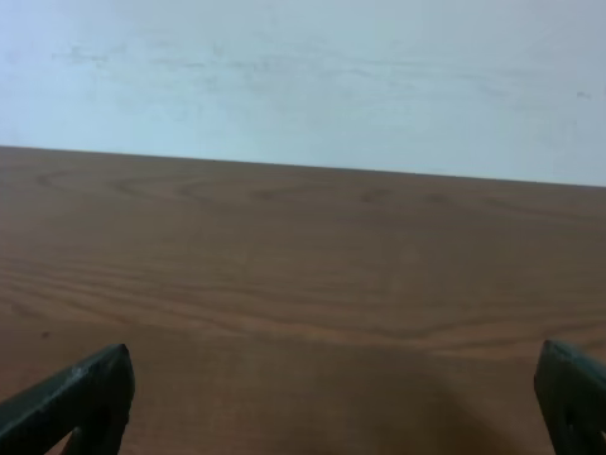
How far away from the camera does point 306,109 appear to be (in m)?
0.577

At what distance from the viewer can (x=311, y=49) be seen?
537mm

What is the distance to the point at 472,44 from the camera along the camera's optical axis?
50.5 centimetres

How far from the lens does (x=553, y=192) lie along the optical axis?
54.8 cm

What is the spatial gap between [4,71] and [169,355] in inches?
22.02

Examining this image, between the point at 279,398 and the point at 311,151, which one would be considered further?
the point at 311,151

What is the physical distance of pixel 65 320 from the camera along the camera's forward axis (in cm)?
34.0

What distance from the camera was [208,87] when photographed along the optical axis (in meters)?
0.584

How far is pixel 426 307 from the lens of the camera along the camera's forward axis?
0.352m

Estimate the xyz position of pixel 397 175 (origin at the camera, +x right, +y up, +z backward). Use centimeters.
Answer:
(13.8, 7.6, -59.0)

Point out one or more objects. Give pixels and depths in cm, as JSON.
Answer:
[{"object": "white wall", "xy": [335, 76], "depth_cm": 55.0}]

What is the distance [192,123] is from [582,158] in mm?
565

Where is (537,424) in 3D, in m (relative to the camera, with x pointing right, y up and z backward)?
(0.154, -0.129, -0.257)

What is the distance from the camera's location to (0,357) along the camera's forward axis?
309 mm

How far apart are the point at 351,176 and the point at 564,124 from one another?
30.1 centimetres

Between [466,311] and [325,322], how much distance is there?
12.4 centimetres

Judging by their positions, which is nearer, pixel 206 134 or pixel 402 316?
pixel 402 316

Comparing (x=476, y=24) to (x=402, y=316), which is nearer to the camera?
(x=402, y=316)
